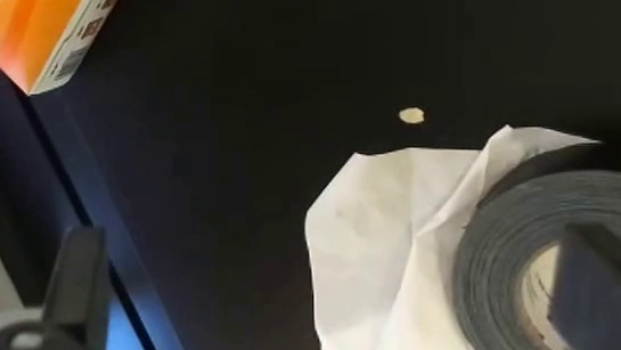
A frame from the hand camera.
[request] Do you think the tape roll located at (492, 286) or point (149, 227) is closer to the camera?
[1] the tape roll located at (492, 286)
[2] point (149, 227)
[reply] 1
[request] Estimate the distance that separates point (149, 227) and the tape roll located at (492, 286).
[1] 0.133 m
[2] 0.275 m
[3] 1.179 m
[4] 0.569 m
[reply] 2
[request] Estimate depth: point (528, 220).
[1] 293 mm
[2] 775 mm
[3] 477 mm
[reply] 3
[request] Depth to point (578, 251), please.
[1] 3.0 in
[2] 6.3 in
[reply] 2
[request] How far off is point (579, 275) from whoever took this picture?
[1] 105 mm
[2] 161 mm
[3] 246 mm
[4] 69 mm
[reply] 2
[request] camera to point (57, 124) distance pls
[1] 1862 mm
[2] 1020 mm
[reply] 2
